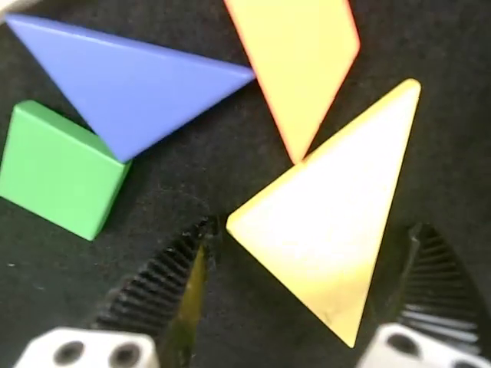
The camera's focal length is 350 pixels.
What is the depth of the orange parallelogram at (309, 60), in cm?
9.1
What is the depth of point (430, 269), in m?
0.09
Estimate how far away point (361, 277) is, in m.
0.13
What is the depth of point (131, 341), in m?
0.08
